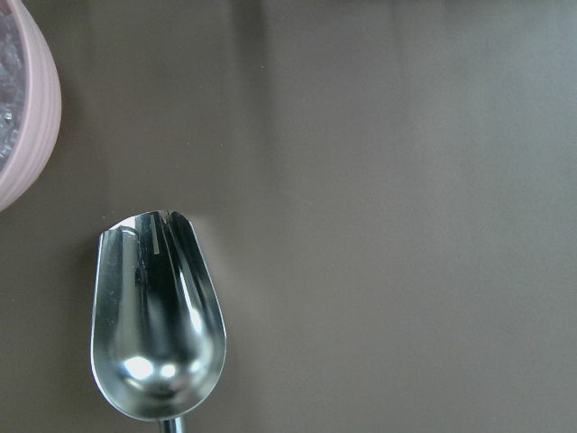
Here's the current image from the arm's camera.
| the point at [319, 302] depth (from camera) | 33.0 centimeters. |
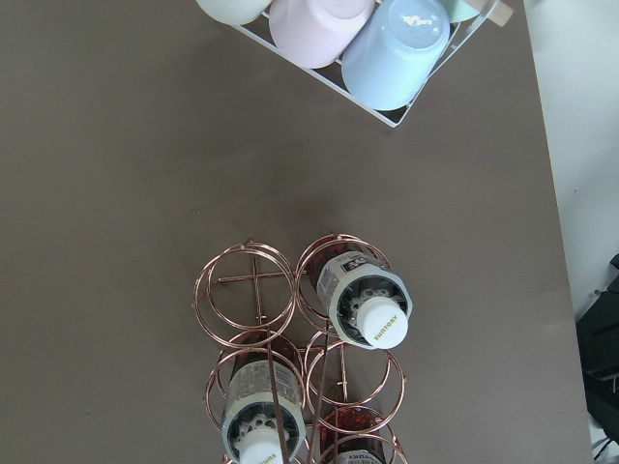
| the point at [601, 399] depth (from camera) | 54.3 centimeters. |
